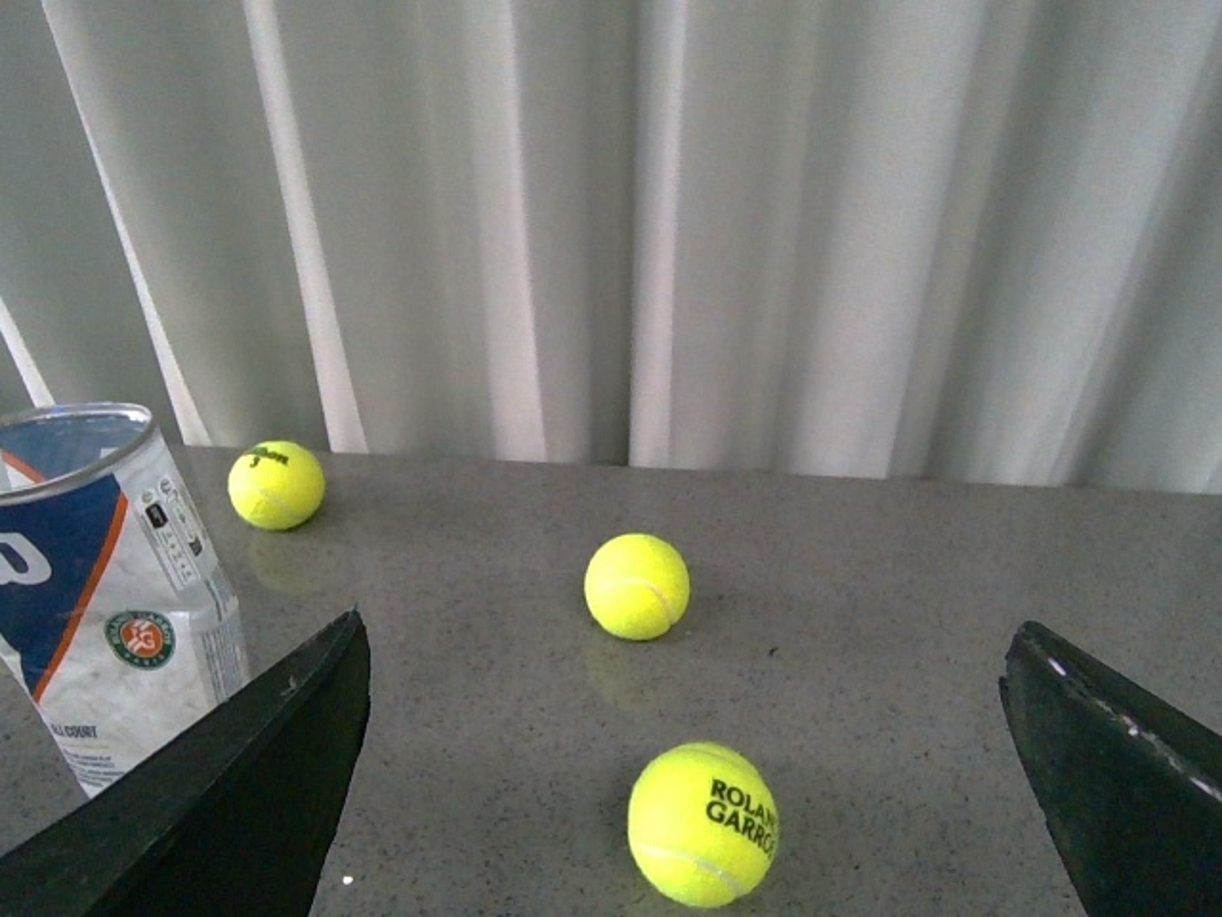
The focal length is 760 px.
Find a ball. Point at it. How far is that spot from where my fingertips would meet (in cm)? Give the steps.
Where the fingertips would meet: pixel (671, 638), depth: about 10.0 cm
Ball: pixel (703, 824), depth: about 31.1 cm
Ahead = object depth - fingertip depth = 31.1 - 10.0 = 21.1 cm
Right of the fingertips: about 3.0 cm
Down from the fingertips: about 12.4 cm
Distance = sqrt(ahead^2 + right^2 + down^2) = sqrt(21.1^2 + 3.0^2 + 12.4^2) = 24.7 cm
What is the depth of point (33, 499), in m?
0.230
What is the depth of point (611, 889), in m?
0.350
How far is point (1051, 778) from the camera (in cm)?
8.9
